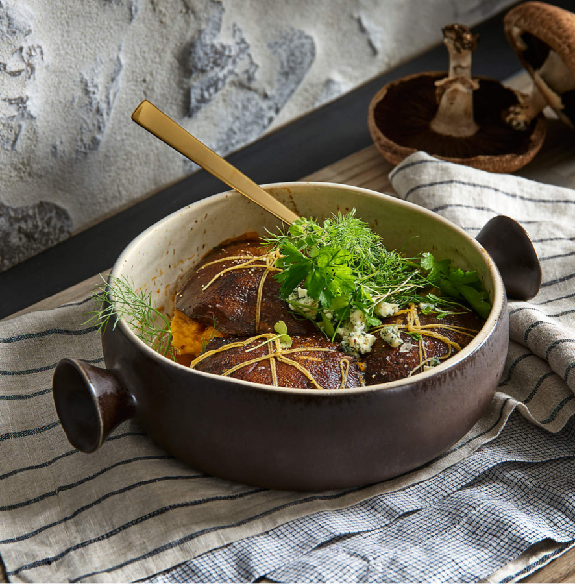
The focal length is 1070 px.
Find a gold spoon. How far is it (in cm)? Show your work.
Position in the image: (207, 159)
Endpoints: (135, 108), (294, 220)
Apparent span = √((294 − 135)² + (220 − 108)²) = 194 px
True span ≈ 11.7 cm
Distance from the camera = focal length × true span ÷ apparent span = 1070 × 11.7 ÷ 194 = 64.5 cm
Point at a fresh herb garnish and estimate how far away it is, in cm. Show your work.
Position in the image: (363, 273)
Endpoints: (264, 240), (486, 298)
Apparent span = √((486 − 264)² + (298 − 240)²) = 229 px
True span ≈ 13.5 cm
Distance from the camera = focal length × true span ÷ apparent span = 1070 × 13.5 ÷ 229 = 63.1 cm
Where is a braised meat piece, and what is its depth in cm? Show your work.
Position in the image: (284, 370)
Endpoints: (198, 357), (359, 370)
Apparent span = √((359 − 198)² + (370 − 357)²) = 162 px
True span ≈ 8.7 cm
Distance from the camera = focal length × true span ÷ apparent span = 1070 × 8.7 ÷ 162 = 57.5 cm
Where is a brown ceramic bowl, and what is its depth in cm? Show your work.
Position in the image: (280, 413)
Endpoints: (56, 377), (504, 351)
Apparent span = √((504 − 56)² + (377 − 351)²) = 449 px
True span ≈ 23.3 cm
Distance from the camera = focal length × true span ÷ apparent span = 1070 × 23.3 ÷ 449 = 55.5 cm
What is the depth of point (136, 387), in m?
0.56
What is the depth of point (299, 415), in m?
0.53
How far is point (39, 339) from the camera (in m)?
0.67
